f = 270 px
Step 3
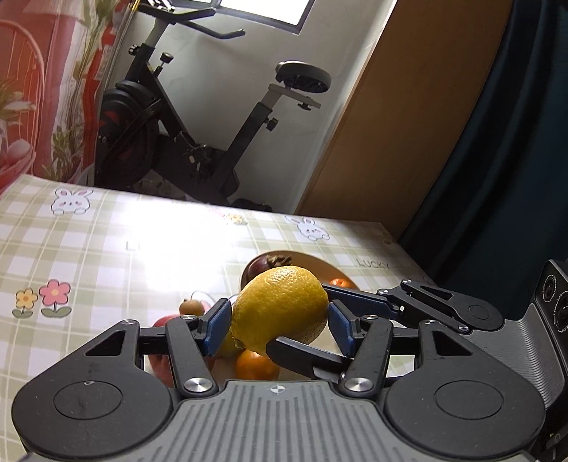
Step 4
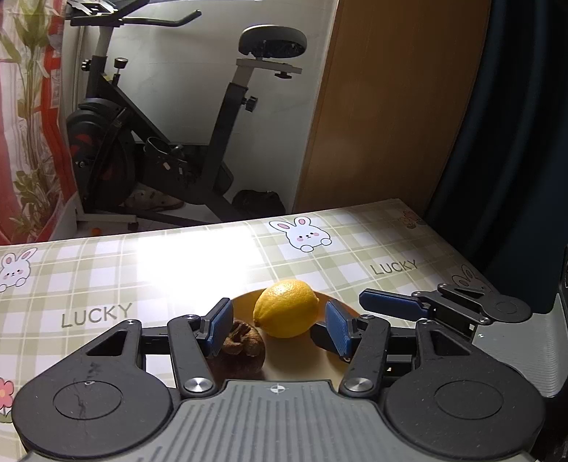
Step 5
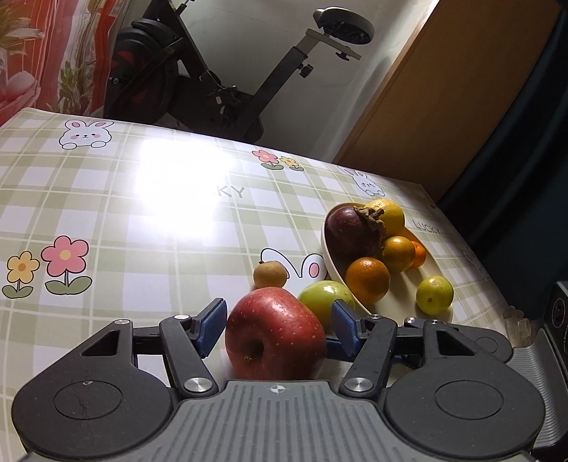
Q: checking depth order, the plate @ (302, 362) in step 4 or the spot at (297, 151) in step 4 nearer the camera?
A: The plate @ (302, 362) in step 4
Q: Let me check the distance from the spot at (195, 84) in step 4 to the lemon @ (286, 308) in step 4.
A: Around 112.2 cm
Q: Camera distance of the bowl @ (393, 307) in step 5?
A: Around 27.0 cm
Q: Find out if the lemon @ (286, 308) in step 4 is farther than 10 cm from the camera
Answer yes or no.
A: Yes
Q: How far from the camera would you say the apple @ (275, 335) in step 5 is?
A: Around 12.5 cm
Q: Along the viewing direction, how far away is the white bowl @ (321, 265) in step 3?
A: Around 42.4 cm
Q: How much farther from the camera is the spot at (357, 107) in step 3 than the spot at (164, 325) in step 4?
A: 35.8 cm
